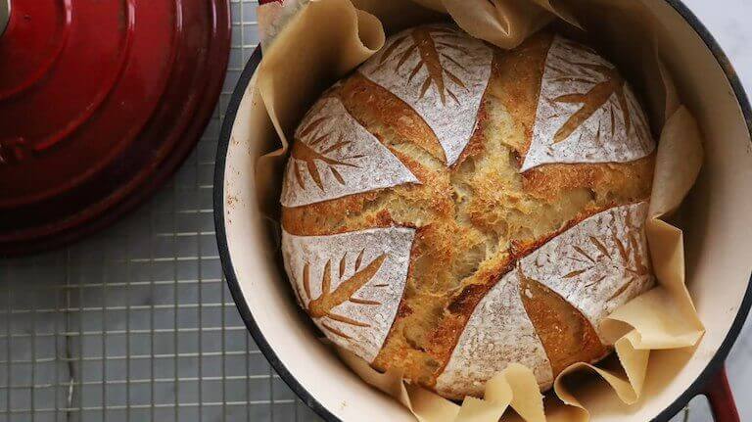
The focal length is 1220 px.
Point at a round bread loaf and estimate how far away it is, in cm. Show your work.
Location: (469, 206)
Edges: (290, 279), (648, 132)
Size in pixels = √((648 - 290)² + (279 - 132)²) = 387 px
Physical size ≈ 20.5 cm
Distance from the camera = focal length · physical size / size in pixels = 1220 · 20.5 / 387 = 64.6 cm
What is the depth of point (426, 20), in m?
0.70
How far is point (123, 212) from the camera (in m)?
0.74
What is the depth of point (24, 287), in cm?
76.5
